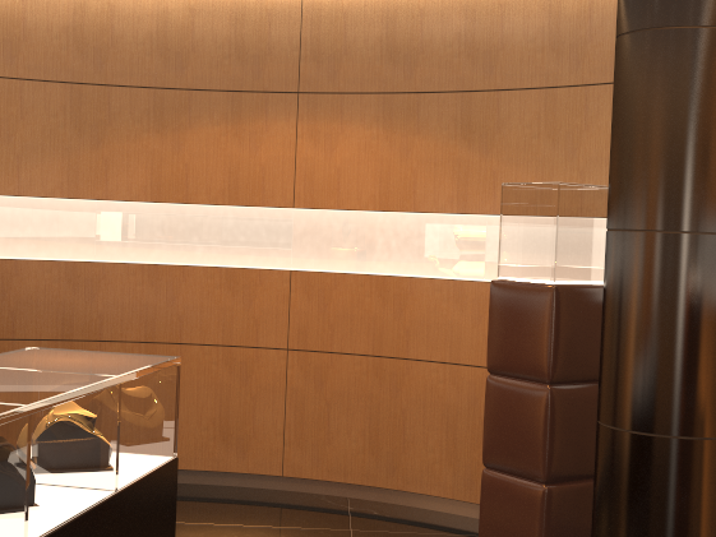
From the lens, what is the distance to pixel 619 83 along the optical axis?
4.87 meters

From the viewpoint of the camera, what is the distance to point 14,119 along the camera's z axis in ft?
23.4

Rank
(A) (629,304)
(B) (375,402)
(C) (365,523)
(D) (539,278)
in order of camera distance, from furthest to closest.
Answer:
(B) (375,402) → (C) (365,523) → (D) (539,278) → (A) (629,304)

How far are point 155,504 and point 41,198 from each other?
373 cm

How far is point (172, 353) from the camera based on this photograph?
739 cm

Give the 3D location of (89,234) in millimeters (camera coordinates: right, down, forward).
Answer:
(-1742, -224, 7296)

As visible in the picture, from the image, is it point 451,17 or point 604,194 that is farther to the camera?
point 451,17

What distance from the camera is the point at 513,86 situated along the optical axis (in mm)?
6731

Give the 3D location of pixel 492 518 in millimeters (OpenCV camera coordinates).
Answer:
(683, 1277, 5818)

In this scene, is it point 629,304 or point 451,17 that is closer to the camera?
point 629,304

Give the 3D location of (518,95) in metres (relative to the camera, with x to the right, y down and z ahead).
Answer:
(0.95, -1.03, 6.71)

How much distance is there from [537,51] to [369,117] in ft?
3.79

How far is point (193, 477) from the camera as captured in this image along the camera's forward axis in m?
7.48

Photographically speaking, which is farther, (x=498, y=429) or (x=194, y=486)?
(x=194, y=486)

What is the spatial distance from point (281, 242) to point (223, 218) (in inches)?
16.2

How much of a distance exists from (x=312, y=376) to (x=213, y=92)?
6.42 feet

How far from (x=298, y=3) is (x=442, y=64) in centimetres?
106

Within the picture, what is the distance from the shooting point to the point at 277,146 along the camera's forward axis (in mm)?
7321

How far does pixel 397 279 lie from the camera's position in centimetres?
712

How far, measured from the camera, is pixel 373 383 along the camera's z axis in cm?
719

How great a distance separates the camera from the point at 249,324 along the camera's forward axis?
737cm

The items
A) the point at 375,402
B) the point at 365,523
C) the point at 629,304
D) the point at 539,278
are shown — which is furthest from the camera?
the point at 375,402

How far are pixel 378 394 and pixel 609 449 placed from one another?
251 centimetres
